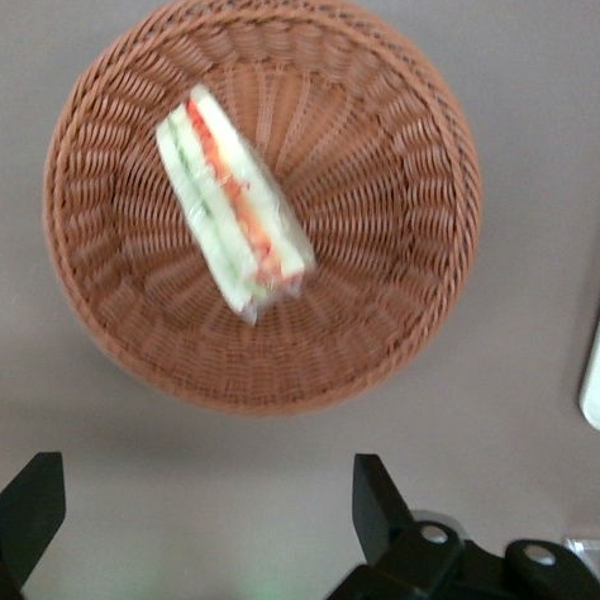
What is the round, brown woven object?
A wicker basket

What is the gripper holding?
Nothing

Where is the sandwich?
In the round wicker basket

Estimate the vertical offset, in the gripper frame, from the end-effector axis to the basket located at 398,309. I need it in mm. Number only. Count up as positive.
12

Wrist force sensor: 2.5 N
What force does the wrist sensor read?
The wrist force sensor reads 2.5 N.

